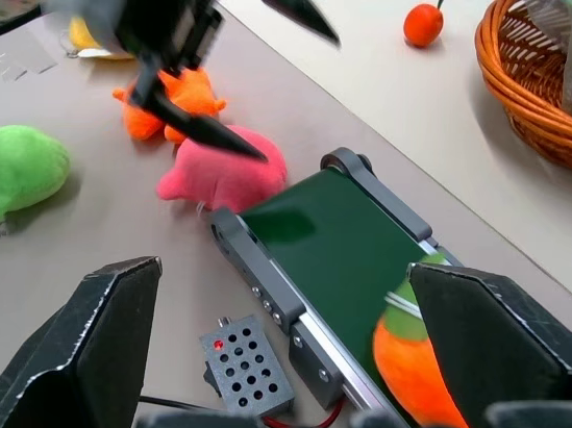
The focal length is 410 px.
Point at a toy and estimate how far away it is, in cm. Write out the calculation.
Position in the image: (215, 177)
Edge pixels: (176, 157), (285, 181)
Size in pixels = √((285 − 176)² + (181 − 157)²) = 112 px
Actual size ≈ 9.0 cm
Depth = focal length × actual size ÷ size in pixels = 410 × 9.0 ÷ 112 = 32.9 cm
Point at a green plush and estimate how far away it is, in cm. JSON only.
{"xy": [14, 167], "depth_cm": 32.3}
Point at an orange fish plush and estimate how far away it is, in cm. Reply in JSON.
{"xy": [190, 93], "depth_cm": 38.3}
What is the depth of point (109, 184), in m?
0.37
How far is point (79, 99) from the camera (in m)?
0.44
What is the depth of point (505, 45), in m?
0.40
